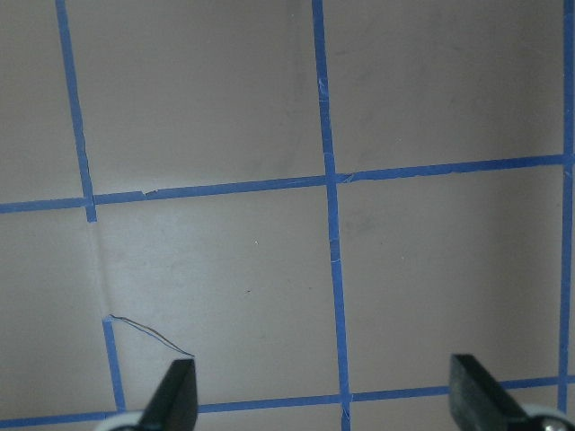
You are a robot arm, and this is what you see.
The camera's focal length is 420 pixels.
From the lens, the point at column 533, row 278 is about 17.2 inches away.
From the lens, the point at column 275, row 318 is about 17.5 inches away.
From the lens, the point at column 403, row 208 is about 16.8 inches away.
From the lens, the point at column 236, row 373 is about 17.9 inches away.
